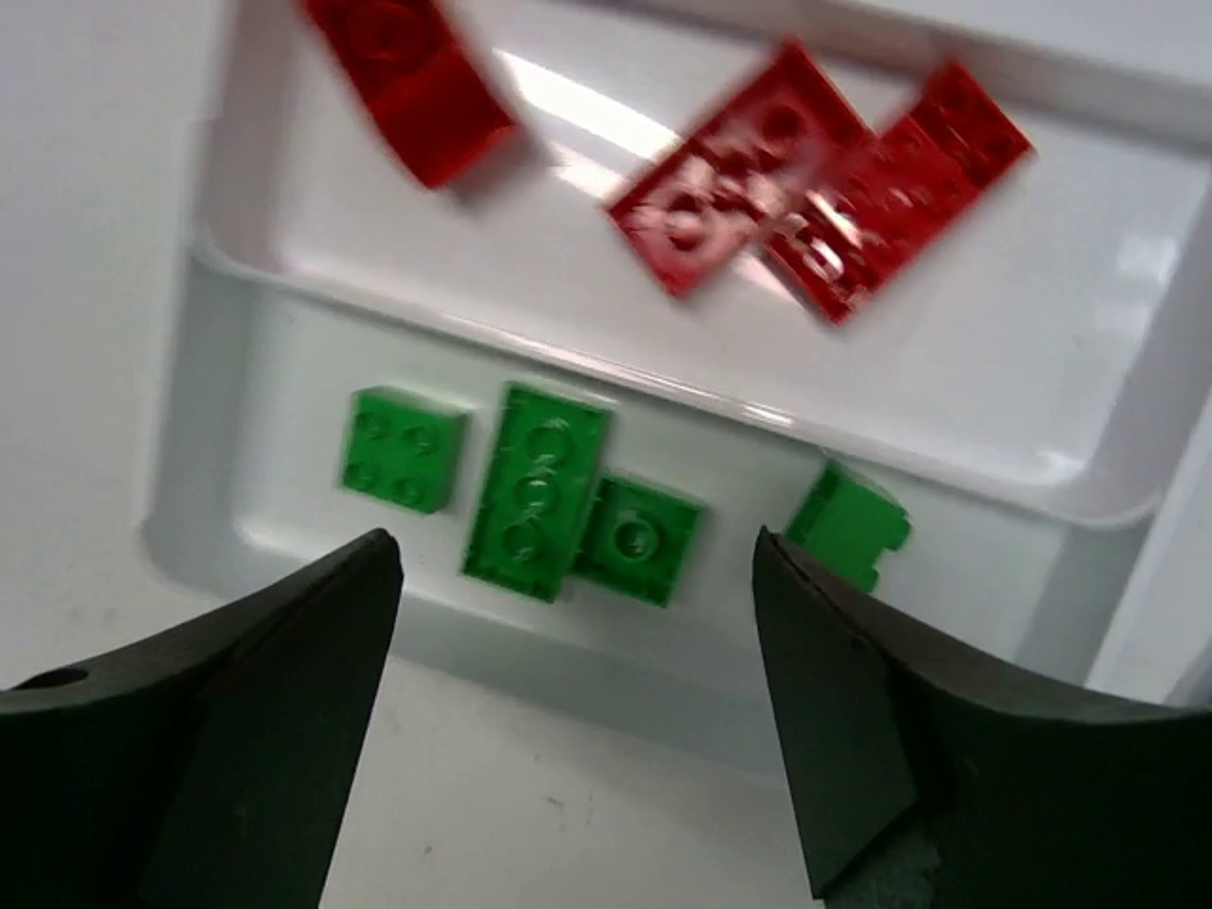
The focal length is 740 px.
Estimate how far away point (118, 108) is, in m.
0.241
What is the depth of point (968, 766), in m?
0.063
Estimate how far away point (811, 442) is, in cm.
21.7
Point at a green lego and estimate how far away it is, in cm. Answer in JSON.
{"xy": [406, 440], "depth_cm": 22.3}
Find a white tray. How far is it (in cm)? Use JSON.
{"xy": [1029, 370], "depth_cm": 20.9}
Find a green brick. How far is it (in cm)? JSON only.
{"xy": [550, 436], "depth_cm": 22.8}
